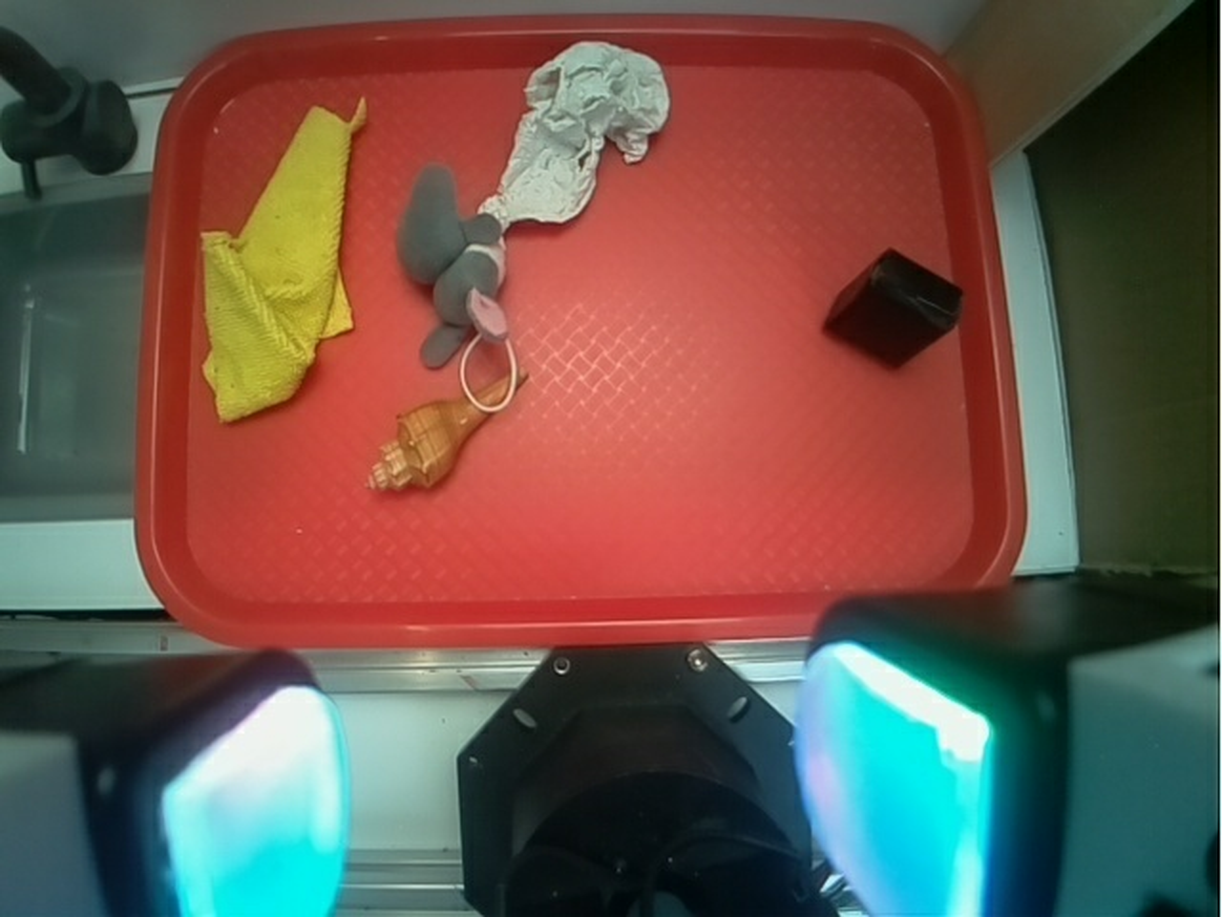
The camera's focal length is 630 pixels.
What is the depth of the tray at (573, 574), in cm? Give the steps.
Actual span ≈ 42.4 cm
Opposite edges: (144, 332), (1007, 332)
Span in the image = 1007 - 144 = 863 px
Distance from the camera = focal length · actual span / span in the image = 630 · 42.4 / 863 = 31.0 cm
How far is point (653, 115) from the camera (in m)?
0.31
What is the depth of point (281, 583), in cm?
29.8
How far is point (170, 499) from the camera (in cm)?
29.6
